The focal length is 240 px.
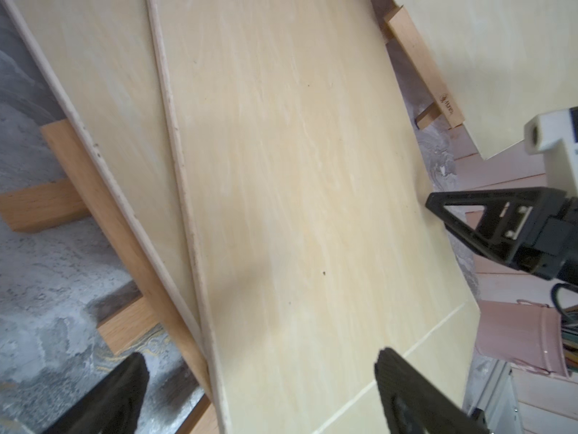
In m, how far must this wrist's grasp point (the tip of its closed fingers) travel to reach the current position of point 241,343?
0.02

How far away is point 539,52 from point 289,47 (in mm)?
357

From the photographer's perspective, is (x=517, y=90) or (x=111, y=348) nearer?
(x=111, y=348)

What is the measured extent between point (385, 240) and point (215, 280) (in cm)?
16.0

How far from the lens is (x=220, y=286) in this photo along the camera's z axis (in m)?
0.11

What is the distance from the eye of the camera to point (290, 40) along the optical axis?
0.20m

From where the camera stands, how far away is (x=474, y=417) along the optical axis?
0.45m

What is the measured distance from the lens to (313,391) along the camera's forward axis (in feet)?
0.44

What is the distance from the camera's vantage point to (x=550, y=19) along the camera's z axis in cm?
32.7

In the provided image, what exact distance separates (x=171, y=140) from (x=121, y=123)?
0.073ft

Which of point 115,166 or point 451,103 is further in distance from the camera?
point 451,103

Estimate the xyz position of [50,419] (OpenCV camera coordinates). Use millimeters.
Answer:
(-128, 101, 114)

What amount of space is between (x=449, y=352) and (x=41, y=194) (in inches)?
13.25

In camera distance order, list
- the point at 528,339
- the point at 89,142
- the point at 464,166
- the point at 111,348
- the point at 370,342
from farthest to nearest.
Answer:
1. the point at 464,166
2. the point at 528,339
3. the point at 370,342
4. the point at 111,348
5. the point at 89,142

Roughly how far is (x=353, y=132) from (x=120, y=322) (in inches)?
8.74

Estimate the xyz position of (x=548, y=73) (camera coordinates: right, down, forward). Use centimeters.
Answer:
(33.9, -17.8, 36.8)

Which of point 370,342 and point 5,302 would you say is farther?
point 370,342

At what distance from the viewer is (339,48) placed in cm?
24.7

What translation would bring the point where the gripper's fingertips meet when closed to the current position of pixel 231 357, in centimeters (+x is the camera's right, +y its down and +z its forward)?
(-1.6, 0.8, 1.5)

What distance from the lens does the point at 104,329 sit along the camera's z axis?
0.12m

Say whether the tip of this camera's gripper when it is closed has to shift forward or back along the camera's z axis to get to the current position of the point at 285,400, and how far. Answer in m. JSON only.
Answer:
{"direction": "forward", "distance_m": 0.029}

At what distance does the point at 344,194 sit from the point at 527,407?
0.77m

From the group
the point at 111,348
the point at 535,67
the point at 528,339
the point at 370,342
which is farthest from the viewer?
the point at 528,339

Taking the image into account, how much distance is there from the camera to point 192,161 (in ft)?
0.39

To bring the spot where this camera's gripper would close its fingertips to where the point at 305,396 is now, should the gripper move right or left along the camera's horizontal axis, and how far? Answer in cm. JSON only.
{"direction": "right", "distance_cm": 1.9}

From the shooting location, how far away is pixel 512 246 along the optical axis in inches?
8.96

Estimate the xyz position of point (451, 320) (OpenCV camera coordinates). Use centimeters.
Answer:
(16.2, 9.8, 26.5)
